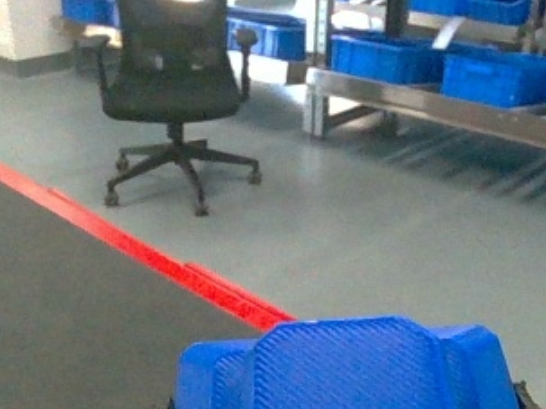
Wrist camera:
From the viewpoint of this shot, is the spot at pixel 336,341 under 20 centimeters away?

yes

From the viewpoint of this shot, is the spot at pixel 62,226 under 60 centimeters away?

no

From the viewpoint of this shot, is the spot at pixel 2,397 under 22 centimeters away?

no

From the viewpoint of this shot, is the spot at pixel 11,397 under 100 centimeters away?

yes

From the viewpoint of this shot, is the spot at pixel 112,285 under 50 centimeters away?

no

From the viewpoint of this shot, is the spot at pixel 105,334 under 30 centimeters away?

no

